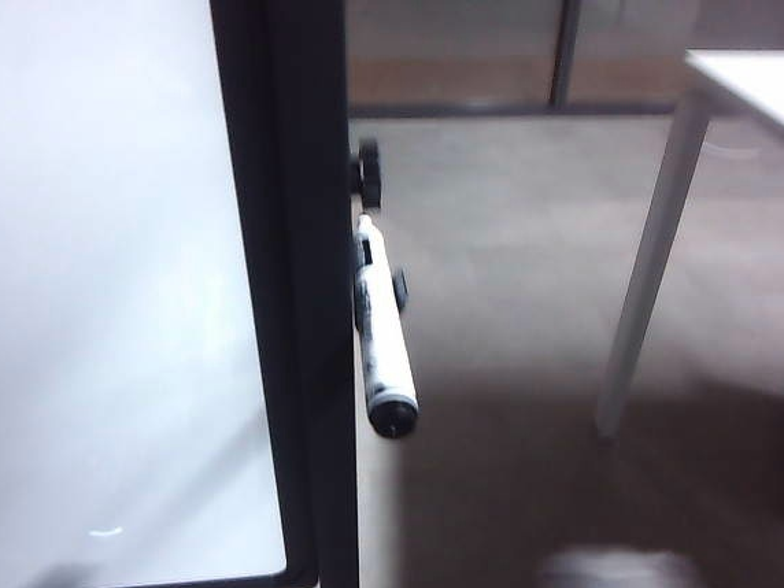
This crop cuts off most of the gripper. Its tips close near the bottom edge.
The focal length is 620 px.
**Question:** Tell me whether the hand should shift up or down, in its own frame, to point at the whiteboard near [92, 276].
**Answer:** Down.

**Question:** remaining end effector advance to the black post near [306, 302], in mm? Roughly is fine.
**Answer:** Approximately 124 millimetres.

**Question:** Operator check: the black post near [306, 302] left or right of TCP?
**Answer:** Left.

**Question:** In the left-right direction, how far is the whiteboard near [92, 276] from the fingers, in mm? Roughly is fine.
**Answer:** 101 millimetres to the left.

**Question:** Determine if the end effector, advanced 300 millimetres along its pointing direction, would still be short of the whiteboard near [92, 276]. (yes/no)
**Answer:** No.

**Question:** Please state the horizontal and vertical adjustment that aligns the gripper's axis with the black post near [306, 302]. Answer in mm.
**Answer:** 21 millimetres to the left, then 23 millimetres down.

